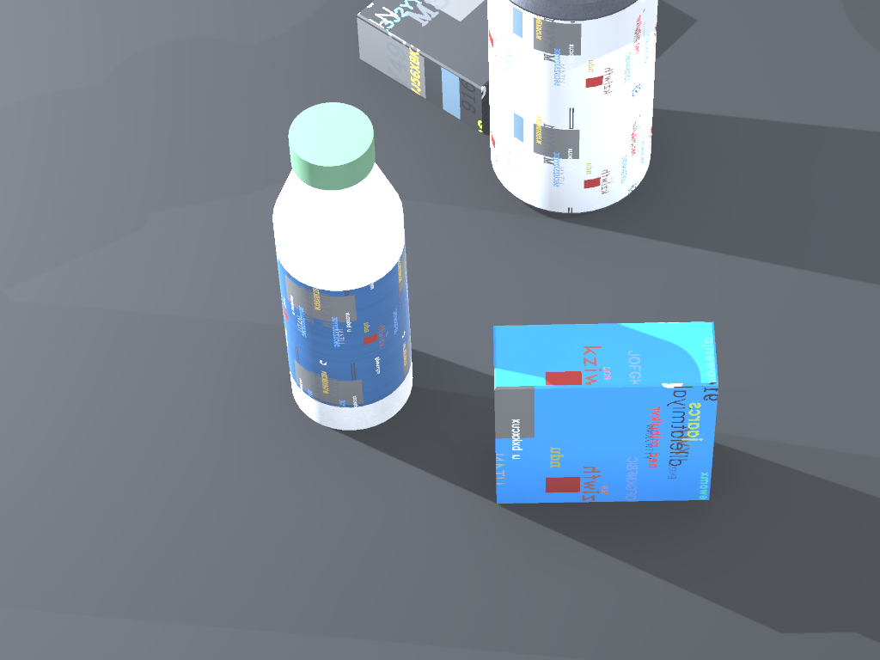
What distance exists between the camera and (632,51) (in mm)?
1115

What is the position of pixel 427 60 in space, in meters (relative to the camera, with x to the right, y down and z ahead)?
(-0.005, -0.112, 1.203)

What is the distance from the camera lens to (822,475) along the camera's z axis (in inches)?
43.37

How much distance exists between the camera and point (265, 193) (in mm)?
1195

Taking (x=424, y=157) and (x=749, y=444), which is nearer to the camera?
(x=749, y=444)

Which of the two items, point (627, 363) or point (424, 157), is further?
point (424, 157)

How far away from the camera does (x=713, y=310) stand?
45.34 inches

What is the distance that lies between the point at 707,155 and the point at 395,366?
0.600ft

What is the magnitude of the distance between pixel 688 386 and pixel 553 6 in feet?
0.516

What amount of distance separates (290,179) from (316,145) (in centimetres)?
2.7

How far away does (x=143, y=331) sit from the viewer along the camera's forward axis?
1153 millimetres

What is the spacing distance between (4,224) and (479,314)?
7.90 inches

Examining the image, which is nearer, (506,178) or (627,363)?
(627,363)

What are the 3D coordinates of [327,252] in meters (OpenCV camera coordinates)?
(-0.040, -0.028, 1.038)

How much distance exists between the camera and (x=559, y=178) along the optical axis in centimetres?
116.1

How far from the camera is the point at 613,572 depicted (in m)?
1.078

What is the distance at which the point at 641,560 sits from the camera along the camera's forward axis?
1.080 m
